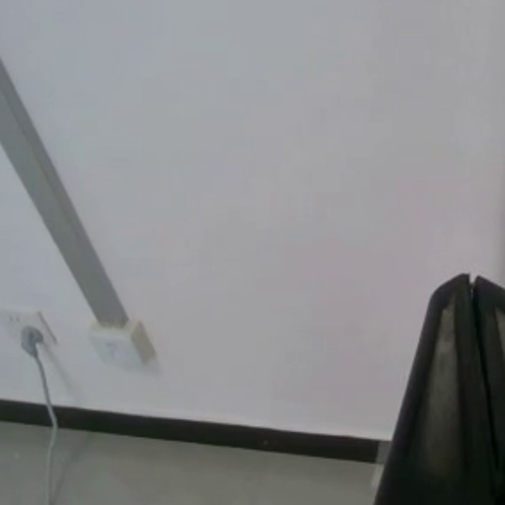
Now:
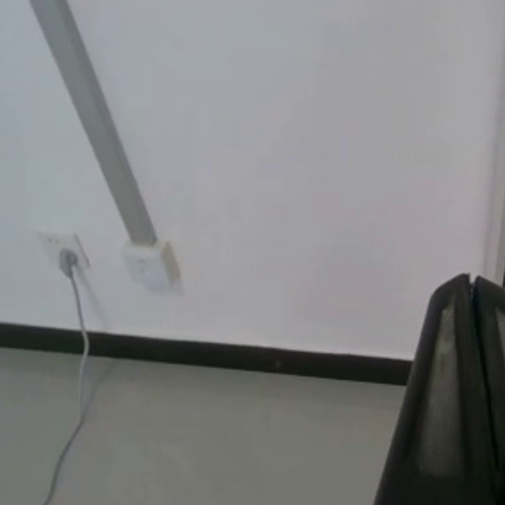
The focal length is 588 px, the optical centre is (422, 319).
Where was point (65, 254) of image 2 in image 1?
[27, 332]
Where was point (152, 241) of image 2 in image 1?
[122, 322]
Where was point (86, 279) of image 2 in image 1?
[53, 355]
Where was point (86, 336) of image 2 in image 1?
[52, 410]
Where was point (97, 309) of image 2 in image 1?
[67, 384]
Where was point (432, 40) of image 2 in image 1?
[432, 121]
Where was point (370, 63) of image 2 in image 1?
[359, 144]
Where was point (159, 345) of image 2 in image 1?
[136, 421]
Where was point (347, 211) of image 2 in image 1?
[336, 297]
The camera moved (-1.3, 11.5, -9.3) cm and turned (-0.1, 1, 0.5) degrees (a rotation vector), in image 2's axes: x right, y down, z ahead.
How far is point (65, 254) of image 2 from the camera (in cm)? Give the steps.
Same point in image 1: (27, 332)
Lens distortion: small
Corrected for the turn = (27, 332) rotated by (0.1, -1, -0.5) degrees = (12, 335)
Parallax in y = 335 − 254 = 81 px
Pixels from centre = 335 − 319 = 16 px
Depth = (focal length × move down − pixels from centre × move ahead) ÷ parallax = (588 × 11.5 − 16 × (-9.3)) ÷ 81 = (6762 − (-148.8)) ÷ 81 = 6910.8 ÷ 81 = 85.3 cm
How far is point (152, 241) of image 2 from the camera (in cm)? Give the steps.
Same point in image 1: (122, 322)
Lens distortion: small
Corrected for the turn = (122, 322) rotated by (0.1, -1, -0.5) degrees = (109, 324)
Parallax in y = 324 − 241 = 83 px
Pixels from centre = 324 − 319 = 5 px
Depth = (focal length × move down − pixels from centre × move ahead) ÷ parallax = (588 × 11.5 − 5 × (-9.3)) ÷ 83 = (6762 − (-46.5)) ÷ 83 = 6808.5 ÷ 83 = 82.0 cm
